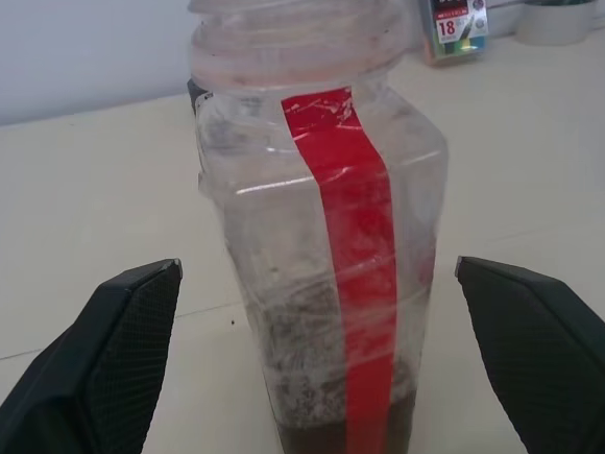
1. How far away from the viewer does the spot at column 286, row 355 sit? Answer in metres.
0.101 metres
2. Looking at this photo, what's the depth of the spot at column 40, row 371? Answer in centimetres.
5.8 centimetres
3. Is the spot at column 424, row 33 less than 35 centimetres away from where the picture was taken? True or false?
false
